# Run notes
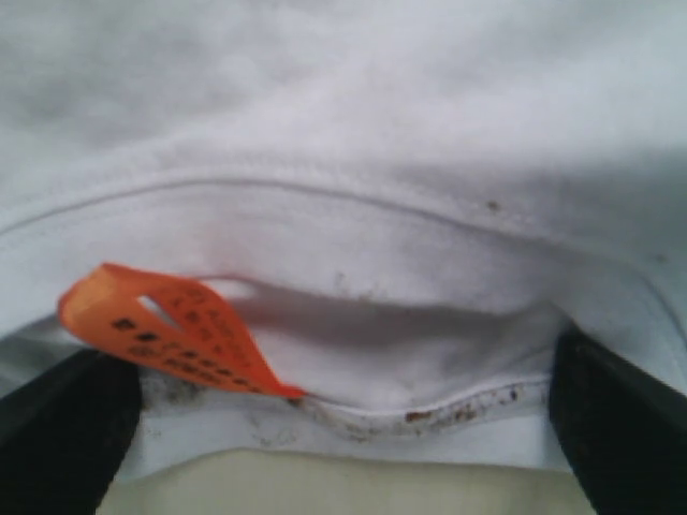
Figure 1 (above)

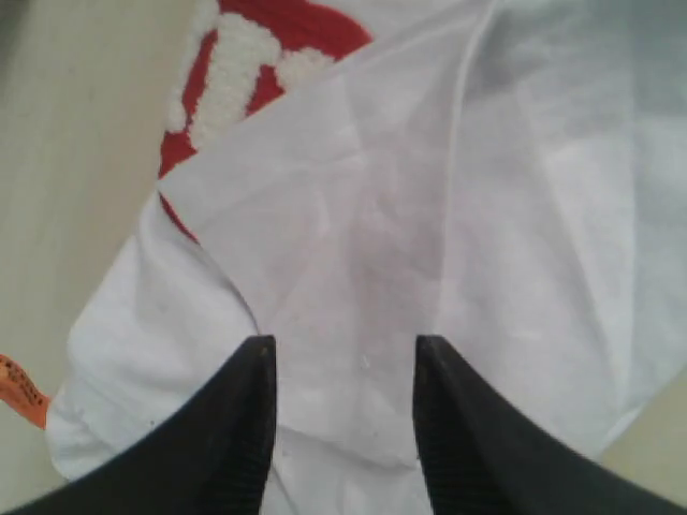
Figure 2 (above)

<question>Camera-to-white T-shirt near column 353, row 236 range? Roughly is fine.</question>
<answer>The camera sees the white T-shirt near column 353, row 236 at a depth of 159 millimeters.</answer>
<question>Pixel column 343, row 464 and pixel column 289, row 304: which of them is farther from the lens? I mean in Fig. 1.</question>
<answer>From the camera's viewpoint, the farther of pixel column 343, row 464 and pixel column 289, row 304 is pixel column 343, row 464.</answer>
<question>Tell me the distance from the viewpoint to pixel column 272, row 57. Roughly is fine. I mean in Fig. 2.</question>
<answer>As far as I can tell, pixel column 272, row 57 is 152 millimeters from the camera.</answer>
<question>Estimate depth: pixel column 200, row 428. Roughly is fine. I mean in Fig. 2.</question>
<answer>The camera depth at pixel column 200, row 428 is 78 millimeters.</answer>
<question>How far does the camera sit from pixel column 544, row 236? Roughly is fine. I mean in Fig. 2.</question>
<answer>Seen from the camera, pixel column 544, row 236 lies at a depth of 141 millimeters.</answer>
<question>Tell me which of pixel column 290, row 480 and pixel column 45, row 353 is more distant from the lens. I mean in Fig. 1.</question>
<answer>Comparing pixel column 290, row 480 with pixel column 45, row 353, the object at greater depth is pixel column 290, row 480.</answer>
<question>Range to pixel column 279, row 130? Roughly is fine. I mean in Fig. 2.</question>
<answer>Measured from the camera, pixel column 279, row 130 is 150 millimeters away.</answer>
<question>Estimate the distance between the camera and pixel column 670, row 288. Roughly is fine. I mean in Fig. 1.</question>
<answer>Pixel column 670, row 288 sits 105 millimeters from the camera.</answer>
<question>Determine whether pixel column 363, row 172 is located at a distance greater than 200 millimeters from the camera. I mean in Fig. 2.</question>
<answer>Nope</answer>
